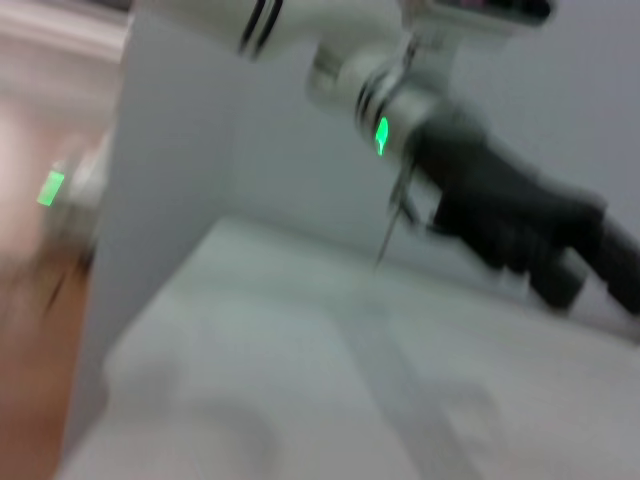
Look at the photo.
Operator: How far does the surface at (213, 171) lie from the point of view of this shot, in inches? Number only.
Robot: 32.5
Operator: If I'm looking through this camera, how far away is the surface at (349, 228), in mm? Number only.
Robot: 851
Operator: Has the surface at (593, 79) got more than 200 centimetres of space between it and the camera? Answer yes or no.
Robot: No
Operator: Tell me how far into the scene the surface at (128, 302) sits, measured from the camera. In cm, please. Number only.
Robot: 92.7
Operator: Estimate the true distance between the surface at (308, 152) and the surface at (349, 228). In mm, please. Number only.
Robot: 123
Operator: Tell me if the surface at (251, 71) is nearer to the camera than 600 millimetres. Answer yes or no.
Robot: No
